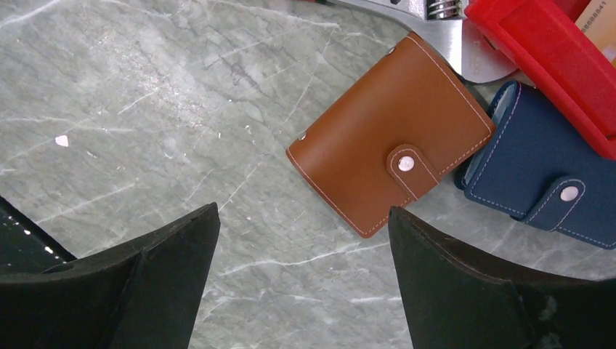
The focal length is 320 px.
Prompt: Would moving the gripper left in the camera's view bring it closer to the blue wallet at pixel column 537, row 174?
[a] yes [b] no
Response: [b] no

Prompt: Numbering them 1 and 2 from the left in this photo, which gets number 1, the blue wallet at pixel column 537, row 174 or the brown wallet at pixel column 407, row 123?
[a] the blue wallet [b] the brown wallet
Response: [b] the brown wallet

Prompt: Would the brown wallet at pixel column 407, row 123 sit on the left once the photo is rotated through 180 degrees?
[a] no [b] yes
Response: [b] yes

